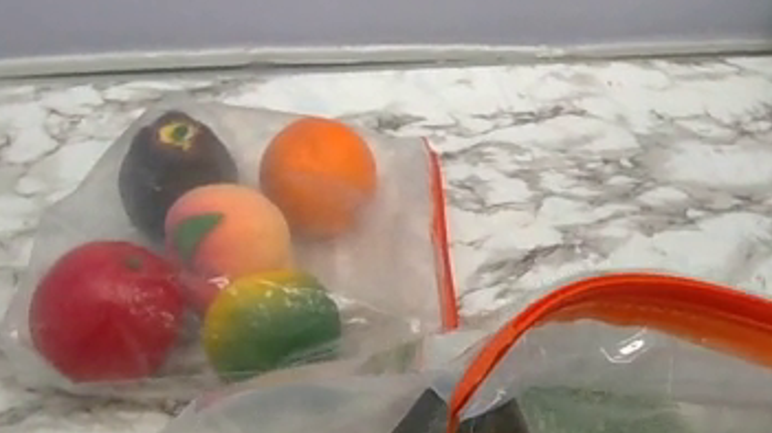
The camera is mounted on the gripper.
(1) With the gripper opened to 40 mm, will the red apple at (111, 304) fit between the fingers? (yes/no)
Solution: no
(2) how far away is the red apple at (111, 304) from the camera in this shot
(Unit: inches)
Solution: about 17.7 in
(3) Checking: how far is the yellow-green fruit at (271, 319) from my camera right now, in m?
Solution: about 0.460 m
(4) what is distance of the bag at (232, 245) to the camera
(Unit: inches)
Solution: about 18.9 in
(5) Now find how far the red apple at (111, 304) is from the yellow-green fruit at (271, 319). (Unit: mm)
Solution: about 83 mm
